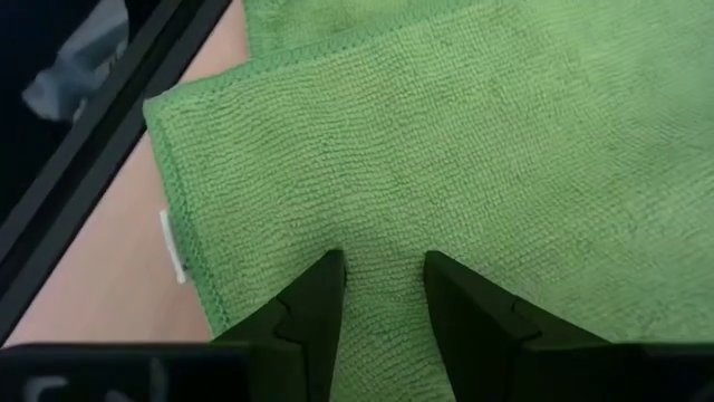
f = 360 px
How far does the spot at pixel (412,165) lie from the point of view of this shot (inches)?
Maybe 4.5 inches.
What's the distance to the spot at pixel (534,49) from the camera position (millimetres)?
Maybe 124 millimetres.
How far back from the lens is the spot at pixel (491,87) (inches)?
4.8 inches from the camera.
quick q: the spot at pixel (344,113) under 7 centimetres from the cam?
No
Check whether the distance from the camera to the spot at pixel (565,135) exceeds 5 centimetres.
Yes
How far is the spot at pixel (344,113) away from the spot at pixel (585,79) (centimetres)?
About 8.4 centimetres apart.
